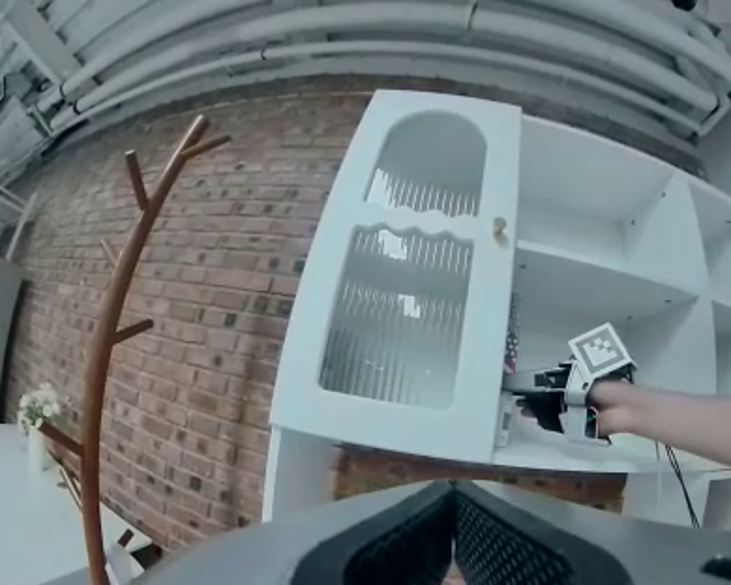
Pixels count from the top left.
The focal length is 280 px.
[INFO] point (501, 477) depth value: 51.3 cm
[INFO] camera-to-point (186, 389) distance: 76.9 cm
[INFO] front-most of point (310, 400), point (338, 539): Point (338, 539)
